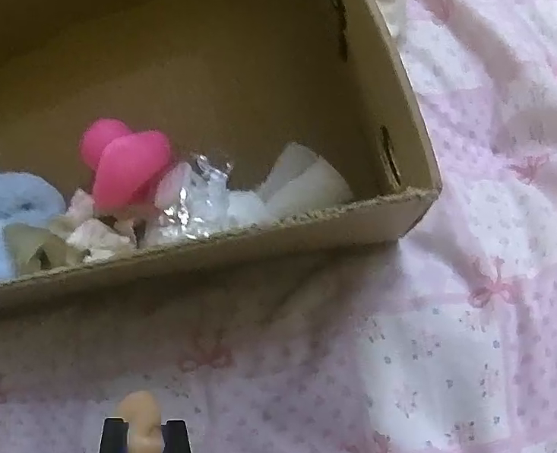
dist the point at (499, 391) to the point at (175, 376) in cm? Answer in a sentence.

They're about 13.9 cm apart.

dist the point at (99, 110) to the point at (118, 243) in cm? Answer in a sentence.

They're about 9.3 cm apart.

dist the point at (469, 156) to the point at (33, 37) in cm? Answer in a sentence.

They're about 27.5 cm apart.

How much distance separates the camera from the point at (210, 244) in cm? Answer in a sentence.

Its depth is about 13.2 cm.

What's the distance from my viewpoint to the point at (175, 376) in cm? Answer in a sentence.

I'd estimate 19.4 cm.

